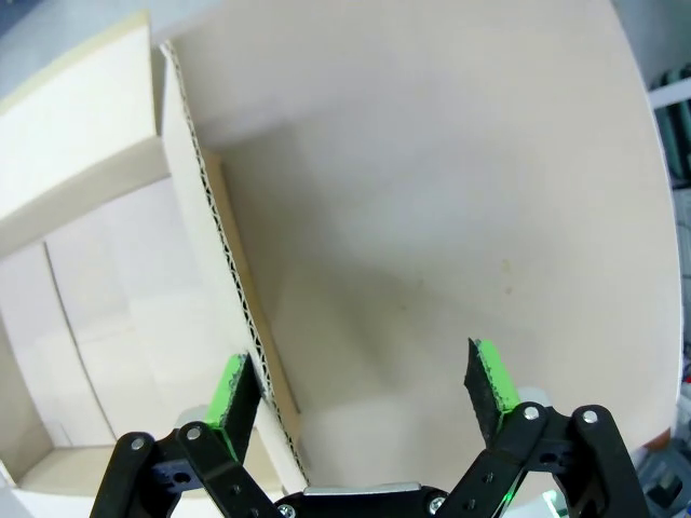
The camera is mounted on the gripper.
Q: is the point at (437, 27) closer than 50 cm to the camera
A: Yep
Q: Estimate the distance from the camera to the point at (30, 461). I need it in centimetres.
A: The point at (30, 461) sits about 31.7 cm away.
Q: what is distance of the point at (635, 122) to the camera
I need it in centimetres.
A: Approximately 30.3 cm.
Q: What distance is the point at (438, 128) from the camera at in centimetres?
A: 31.3 cm, roughly.
